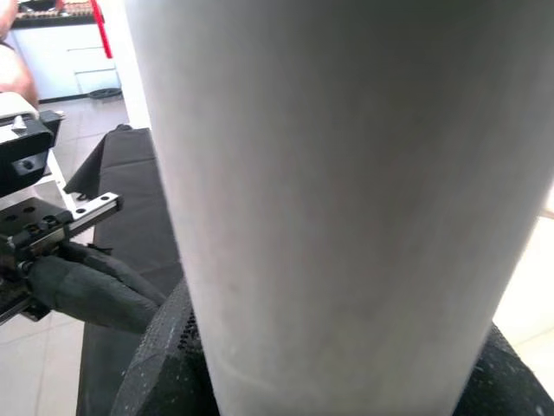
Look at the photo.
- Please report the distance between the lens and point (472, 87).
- roughly 37 millimeters
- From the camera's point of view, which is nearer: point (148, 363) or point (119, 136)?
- point (148, 363)
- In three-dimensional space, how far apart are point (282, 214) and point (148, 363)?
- roughly 38 millimeters
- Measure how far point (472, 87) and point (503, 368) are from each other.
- roughly 52 millimeters
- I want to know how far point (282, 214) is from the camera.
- roughly 45 millimeters
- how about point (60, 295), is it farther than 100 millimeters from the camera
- yes
